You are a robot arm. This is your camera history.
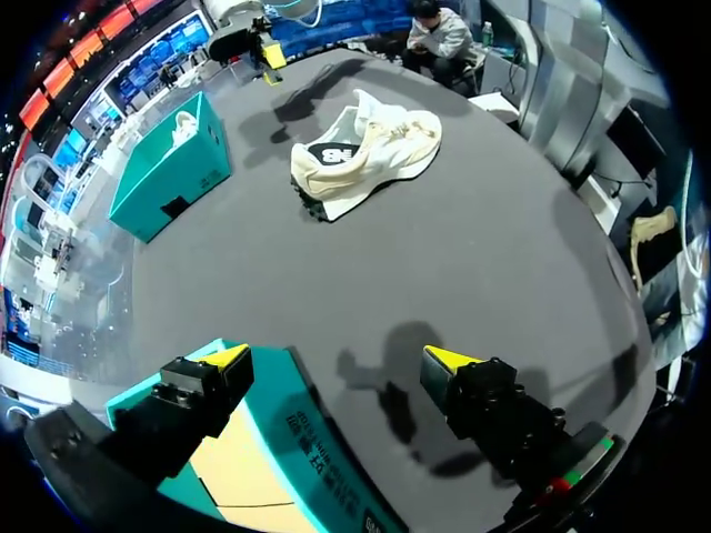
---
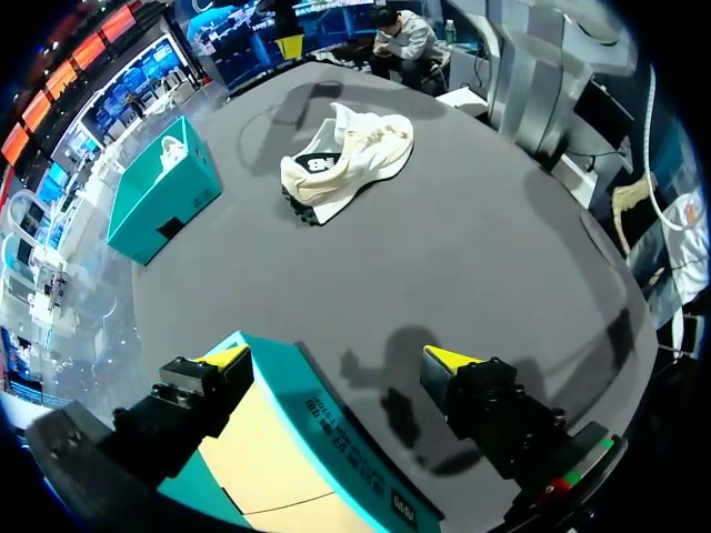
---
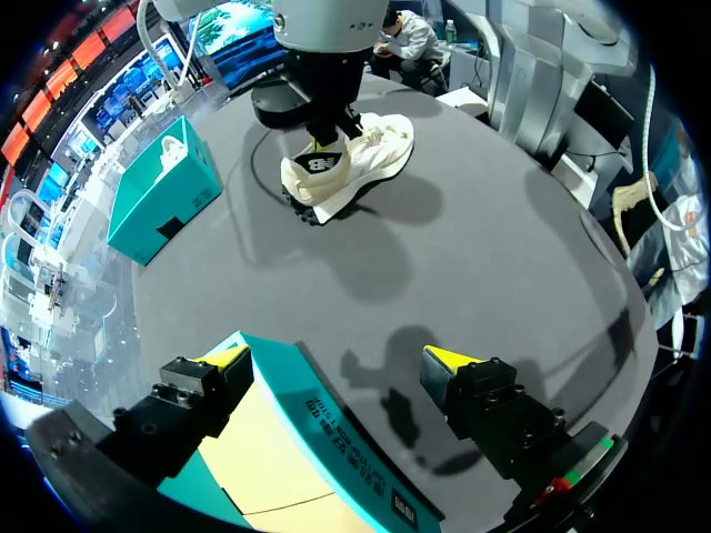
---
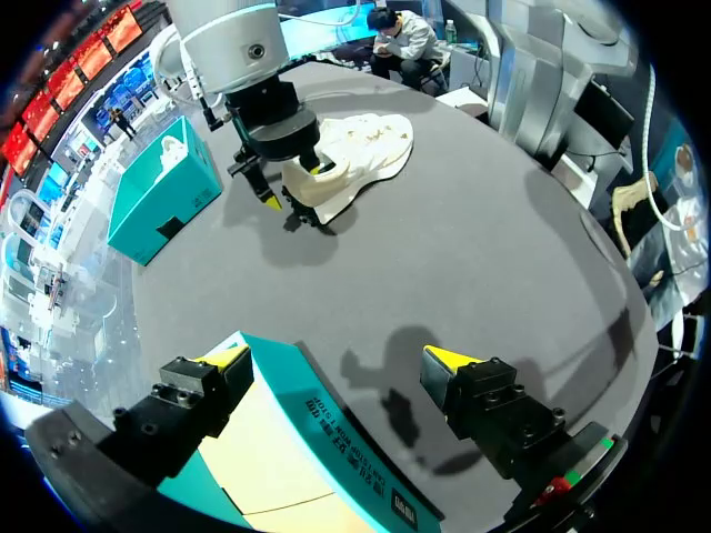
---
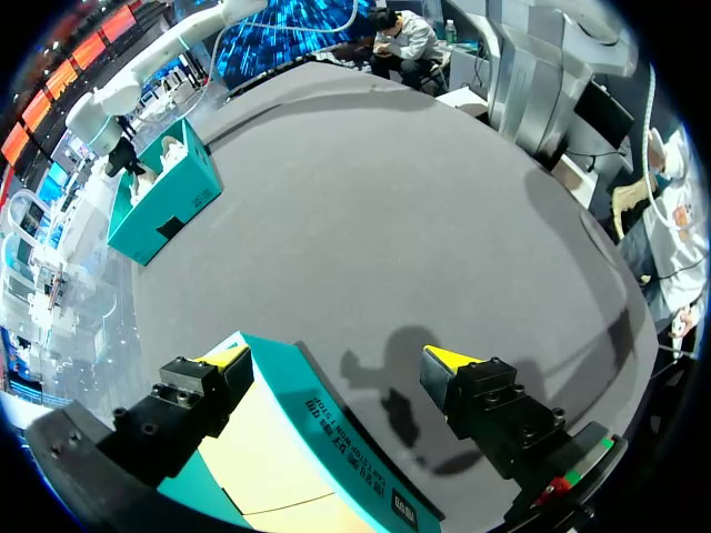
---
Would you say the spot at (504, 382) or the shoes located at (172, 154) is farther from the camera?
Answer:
shoes located at (172, 154)
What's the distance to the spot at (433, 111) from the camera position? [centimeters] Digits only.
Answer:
47.2
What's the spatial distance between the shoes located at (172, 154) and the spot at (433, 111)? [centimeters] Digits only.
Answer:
69.2
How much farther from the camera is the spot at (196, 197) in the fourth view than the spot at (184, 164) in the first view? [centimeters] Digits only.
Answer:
7.4
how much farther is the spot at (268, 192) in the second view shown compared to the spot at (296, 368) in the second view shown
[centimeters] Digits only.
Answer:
19.2
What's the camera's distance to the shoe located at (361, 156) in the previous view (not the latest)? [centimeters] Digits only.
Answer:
33.9
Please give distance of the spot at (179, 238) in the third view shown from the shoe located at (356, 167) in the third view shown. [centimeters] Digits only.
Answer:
43.8
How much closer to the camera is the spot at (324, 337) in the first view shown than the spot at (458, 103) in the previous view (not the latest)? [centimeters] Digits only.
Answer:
51.2
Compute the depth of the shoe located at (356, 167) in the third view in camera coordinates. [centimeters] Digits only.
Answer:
34.0
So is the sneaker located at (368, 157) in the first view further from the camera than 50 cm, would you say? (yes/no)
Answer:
no
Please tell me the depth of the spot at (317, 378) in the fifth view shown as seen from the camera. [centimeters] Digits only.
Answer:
28.7
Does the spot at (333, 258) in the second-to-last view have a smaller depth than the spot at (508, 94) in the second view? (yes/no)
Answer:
yes
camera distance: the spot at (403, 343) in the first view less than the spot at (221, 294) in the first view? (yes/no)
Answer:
yes
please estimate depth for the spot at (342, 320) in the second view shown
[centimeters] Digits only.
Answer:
32.0
